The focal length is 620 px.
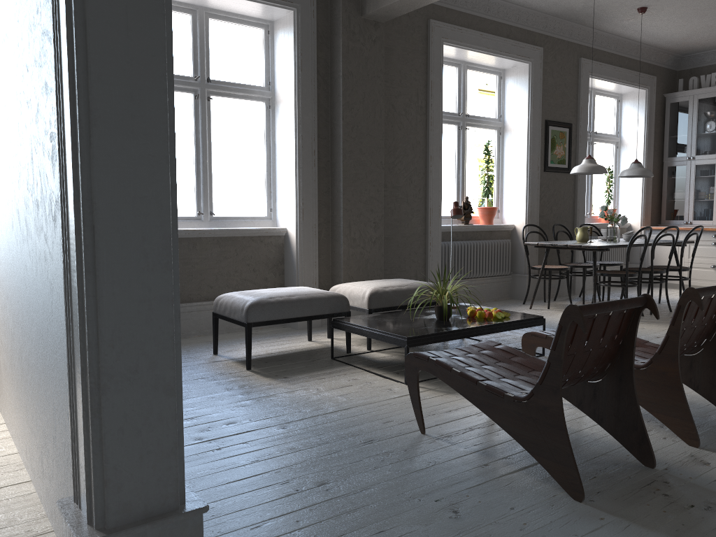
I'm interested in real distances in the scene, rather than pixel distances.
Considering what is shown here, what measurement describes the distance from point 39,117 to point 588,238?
18.9 ft

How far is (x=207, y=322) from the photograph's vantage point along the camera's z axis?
207 inches

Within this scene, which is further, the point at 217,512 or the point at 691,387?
the point at 691,387

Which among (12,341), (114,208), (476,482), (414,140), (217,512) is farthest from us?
(414,140)

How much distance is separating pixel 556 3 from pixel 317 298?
4509mm

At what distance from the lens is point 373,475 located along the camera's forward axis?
2.46m

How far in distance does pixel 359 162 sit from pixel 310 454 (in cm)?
342

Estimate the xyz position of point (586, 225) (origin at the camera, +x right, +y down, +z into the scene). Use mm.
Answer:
(2716, -580, 8347)

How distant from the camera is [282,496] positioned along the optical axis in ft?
7.46

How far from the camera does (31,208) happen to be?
2048 millimetres

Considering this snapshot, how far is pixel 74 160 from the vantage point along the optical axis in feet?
4.52

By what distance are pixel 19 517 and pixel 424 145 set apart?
4.98 meters

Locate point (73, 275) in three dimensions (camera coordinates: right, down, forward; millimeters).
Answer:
(-734, 17, 1458)

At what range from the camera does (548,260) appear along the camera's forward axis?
7.66 m

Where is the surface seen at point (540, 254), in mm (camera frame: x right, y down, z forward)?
(1905, -175, 7559)

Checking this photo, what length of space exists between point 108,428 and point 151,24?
927 millimetres

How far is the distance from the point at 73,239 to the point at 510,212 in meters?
6.51

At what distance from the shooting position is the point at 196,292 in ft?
17.0

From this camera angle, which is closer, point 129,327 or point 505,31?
point 129,327

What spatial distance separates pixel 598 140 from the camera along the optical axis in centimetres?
876

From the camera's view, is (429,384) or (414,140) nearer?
(429,384)

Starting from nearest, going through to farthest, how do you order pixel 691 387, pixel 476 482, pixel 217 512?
pixel 217 512 < pixel 476 482 < pixel 691 387

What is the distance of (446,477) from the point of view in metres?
2.45
